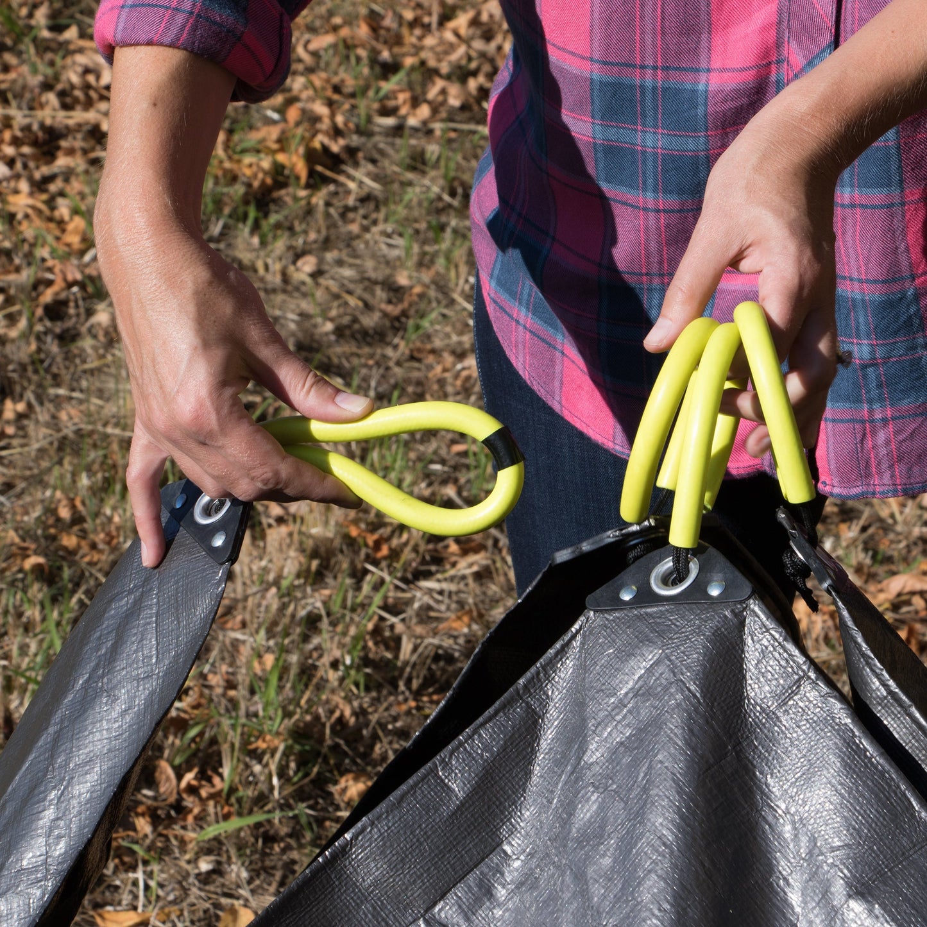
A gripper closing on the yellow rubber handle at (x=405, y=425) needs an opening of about 2.1 inches.
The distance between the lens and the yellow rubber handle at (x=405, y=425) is 25.6 inches.
